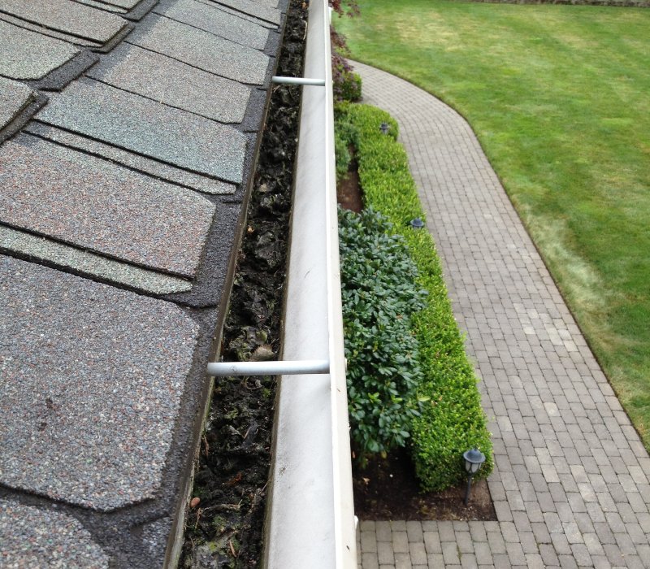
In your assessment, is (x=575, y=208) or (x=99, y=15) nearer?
(x=99, y=15)

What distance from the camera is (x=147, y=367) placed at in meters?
1.75

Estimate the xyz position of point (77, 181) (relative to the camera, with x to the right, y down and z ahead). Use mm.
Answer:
(-953, -396, 2436)

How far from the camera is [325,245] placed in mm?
2705

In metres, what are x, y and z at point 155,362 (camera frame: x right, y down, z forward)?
(-0.47, 0.22, 1.77)

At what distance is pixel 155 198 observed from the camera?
2.49 metres

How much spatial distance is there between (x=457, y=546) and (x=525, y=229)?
7144 mm

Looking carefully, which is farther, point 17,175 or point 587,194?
point 587,194

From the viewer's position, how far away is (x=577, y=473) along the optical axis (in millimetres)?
7246

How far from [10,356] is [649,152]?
624 inches

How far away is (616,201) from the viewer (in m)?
12.7

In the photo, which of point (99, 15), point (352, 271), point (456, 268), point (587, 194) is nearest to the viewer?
point (99, 15)

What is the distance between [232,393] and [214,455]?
0.31 meters

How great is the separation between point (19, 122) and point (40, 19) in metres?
1.33

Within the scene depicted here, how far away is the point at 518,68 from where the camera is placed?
64.1ft

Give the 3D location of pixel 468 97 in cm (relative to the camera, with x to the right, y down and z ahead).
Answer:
(395, -516, 1741)

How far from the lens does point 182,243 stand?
2.26 m

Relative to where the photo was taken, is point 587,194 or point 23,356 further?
point 587,194

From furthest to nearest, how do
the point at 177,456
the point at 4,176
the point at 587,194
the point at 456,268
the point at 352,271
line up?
the point at 587,194, the point at 456,268, the point at 352,271, the point at 4,176, the point at 177,456

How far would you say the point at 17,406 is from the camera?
1.55m

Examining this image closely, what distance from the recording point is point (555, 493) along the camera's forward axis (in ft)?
23.0

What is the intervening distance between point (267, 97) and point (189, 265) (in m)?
1.82

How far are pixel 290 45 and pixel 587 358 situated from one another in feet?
20.0
